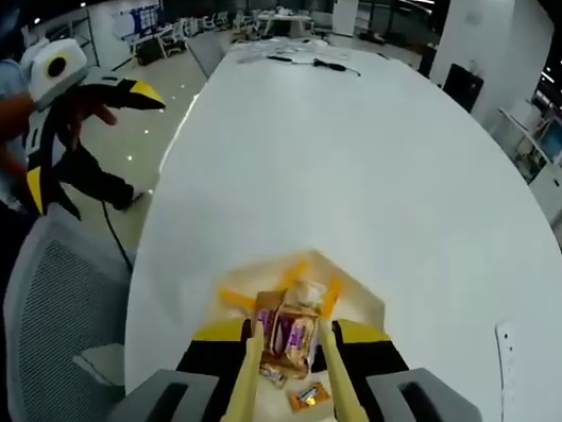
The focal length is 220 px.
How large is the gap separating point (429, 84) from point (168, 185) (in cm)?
135.9

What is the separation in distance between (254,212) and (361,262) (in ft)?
0.57

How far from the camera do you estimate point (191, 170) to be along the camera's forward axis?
399mm

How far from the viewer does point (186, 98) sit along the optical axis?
2.48 meters

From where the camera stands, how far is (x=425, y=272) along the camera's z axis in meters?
0.28

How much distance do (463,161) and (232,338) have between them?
0.70 m

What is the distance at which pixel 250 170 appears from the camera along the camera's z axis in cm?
39.8

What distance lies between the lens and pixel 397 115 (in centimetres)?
58.0

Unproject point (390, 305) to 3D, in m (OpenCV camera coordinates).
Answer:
(0.145, 0.126, 0.255)

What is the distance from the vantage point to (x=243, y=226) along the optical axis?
326 mm

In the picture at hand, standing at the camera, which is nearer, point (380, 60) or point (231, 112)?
point (231, 112)

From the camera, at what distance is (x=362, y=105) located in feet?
1.94

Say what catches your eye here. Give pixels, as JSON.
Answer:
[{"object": "mesh chair", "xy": [63, 325]}]

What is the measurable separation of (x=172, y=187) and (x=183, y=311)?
0.22m

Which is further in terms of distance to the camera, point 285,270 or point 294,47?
point 294,47

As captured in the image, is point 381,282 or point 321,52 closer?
point 381,282

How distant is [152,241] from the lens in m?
0.31

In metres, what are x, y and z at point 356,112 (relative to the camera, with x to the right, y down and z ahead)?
(0.206, -0.279, 0.559)
